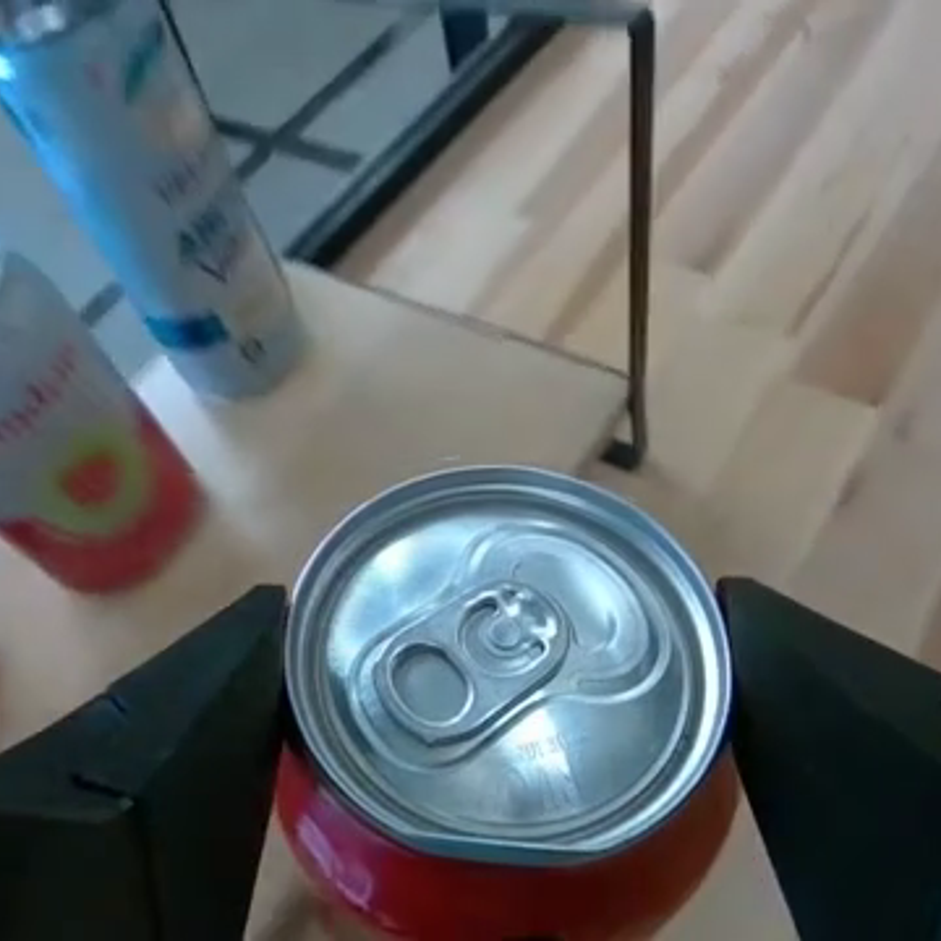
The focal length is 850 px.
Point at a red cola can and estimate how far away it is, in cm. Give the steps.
Location: (508, 780)
Opposite edges: (294, 704), (727, 704)
Size in the image = 727 - 294 = 433 px
Actual size: about 4.9 cm
Distance = focal length * actual size / size in the image = 850 * 4.9 / 433 = 9.6 cm
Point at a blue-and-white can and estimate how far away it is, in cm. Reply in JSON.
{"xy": [84, 69], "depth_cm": 23.8}
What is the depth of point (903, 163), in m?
0.413
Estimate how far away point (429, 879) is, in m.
0.090
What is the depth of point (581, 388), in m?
0.317
